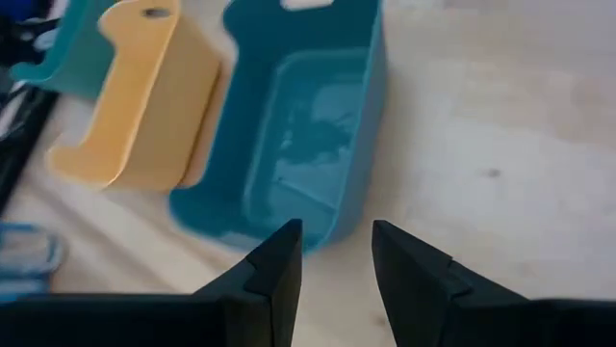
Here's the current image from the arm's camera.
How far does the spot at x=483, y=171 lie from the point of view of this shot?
22.1cm
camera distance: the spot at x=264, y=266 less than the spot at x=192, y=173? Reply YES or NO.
YES
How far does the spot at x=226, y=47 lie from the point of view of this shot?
37.2cm
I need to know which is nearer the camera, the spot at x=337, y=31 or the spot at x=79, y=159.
the spot at x=337, y=31
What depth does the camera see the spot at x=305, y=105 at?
29.9cm
